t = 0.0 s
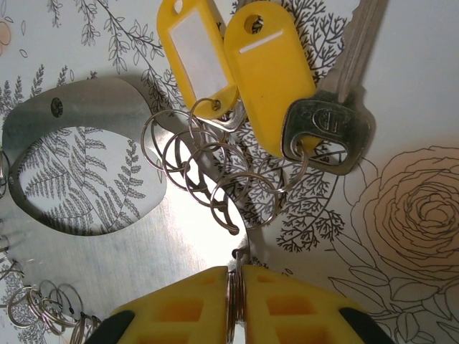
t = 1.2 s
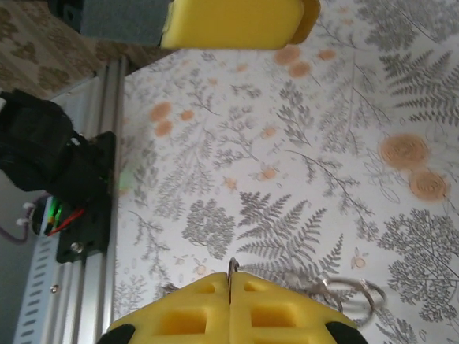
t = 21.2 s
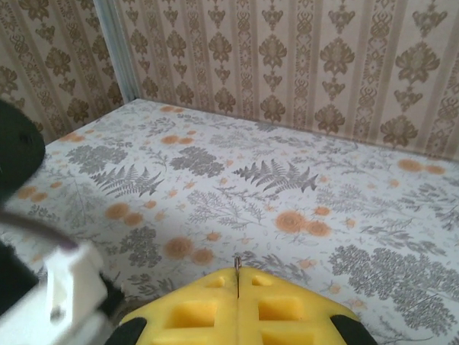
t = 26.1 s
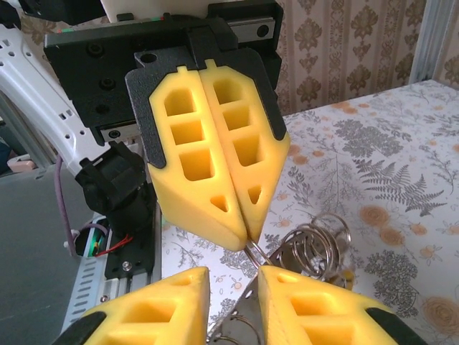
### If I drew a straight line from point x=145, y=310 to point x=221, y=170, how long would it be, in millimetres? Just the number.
46

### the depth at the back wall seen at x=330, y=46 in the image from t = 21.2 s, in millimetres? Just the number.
581

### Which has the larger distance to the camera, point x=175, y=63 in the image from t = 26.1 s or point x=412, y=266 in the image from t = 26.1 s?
point x=412, y=266 in the image from t = 26.1 s

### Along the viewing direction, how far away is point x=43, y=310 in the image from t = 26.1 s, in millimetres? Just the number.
383

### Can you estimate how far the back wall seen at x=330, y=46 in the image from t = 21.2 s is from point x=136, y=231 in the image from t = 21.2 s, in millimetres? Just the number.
499

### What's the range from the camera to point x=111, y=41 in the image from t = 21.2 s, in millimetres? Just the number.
866

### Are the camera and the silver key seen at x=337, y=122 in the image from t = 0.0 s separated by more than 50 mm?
Yes

